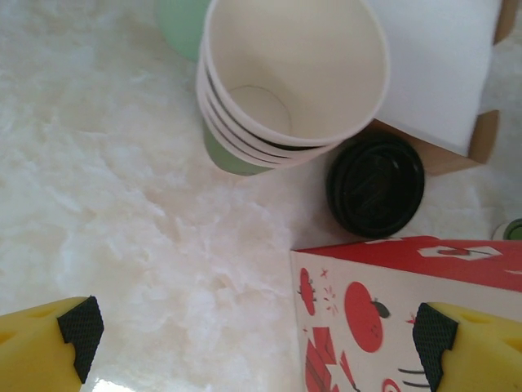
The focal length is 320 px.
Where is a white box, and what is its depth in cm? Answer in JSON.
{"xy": [440, 57], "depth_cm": 31.0}
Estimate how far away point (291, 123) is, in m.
0.247
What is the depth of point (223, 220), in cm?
28.3
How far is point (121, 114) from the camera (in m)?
0.273
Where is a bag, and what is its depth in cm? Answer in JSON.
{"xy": [368, 318], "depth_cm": 17.9}
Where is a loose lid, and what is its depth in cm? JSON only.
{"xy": [376, 184], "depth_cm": 29.5}
